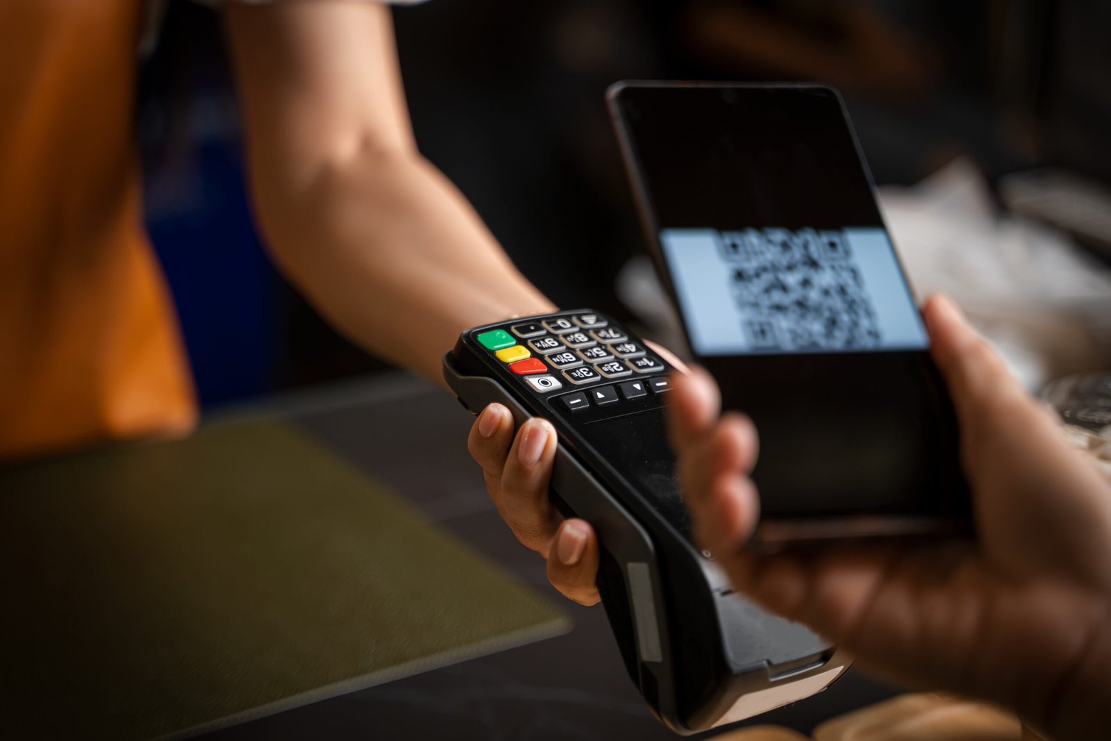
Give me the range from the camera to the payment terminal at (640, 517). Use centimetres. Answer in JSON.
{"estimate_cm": 51.6}
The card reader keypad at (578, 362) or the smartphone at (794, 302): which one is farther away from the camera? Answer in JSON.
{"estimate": "card reader keypad"}
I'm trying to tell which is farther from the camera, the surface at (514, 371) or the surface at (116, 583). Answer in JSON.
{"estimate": "surface at (116, 583)"}
